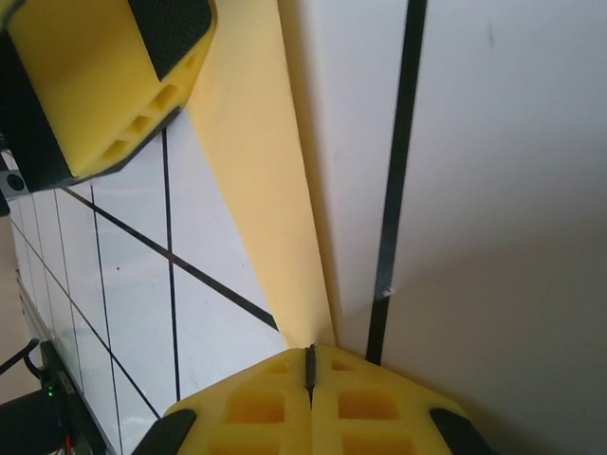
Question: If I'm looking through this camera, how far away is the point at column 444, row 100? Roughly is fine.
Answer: roughly 6 centimetres

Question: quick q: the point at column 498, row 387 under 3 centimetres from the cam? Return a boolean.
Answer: false

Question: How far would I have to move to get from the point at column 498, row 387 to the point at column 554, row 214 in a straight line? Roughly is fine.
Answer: roughly 3 centimetres

